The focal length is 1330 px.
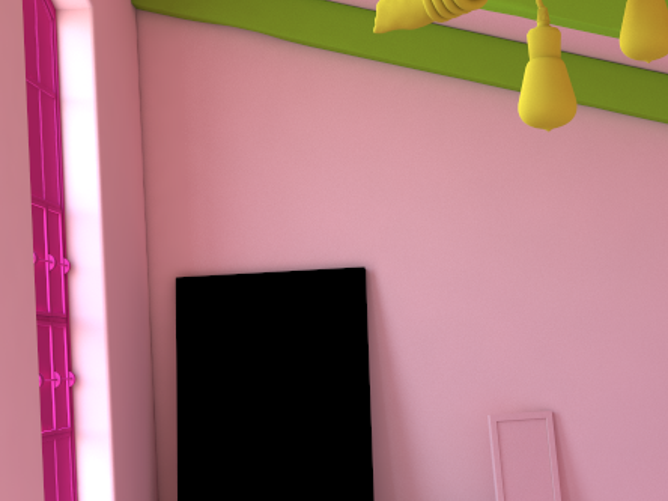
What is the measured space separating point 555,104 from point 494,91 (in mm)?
5999

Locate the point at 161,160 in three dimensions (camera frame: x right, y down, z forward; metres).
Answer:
(-1.04, -0.55, 8.32)

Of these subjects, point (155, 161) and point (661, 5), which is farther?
point (155, 161)

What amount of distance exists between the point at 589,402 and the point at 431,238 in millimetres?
1389

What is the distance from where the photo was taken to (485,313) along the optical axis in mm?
8080

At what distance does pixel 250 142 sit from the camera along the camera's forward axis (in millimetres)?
8279

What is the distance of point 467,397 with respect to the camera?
8.05m

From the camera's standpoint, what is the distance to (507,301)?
26.5 ft

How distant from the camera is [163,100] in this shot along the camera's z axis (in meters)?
8.35

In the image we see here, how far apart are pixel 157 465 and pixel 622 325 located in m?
2.96

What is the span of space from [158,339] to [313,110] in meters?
1.69

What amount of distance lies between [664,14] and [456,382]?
582 cm

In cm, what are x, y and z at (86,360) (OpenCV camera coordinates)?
(-131, 59, 720)

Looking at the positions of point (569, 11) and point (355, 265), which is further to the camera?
point (355, 265)

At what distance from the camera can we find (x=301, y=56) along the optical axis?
830cm

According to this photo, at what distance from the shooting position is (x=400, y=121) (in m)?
8.22

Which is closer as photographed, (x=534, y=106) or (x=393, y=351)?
(x=534, y=106)

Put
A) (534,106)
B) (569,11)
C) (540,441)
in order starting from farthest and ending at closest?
(540,441), (569,11), (534,106)

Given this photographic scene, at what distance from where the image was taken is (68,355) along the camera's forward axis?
719 cm

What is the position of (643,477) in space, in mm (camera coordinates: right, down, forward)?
(1876, 1378, 7923)

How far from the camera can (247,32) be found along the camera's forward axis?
27.3ft

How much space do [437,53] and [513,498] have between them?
271 centimetres

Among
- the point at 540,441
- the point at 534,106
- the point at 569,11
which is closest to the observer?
the point at 534,106
